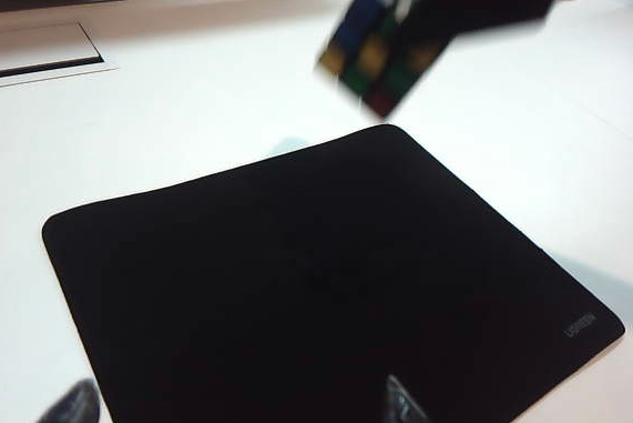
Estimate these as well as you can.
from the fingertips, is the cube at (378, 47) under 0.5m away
yep
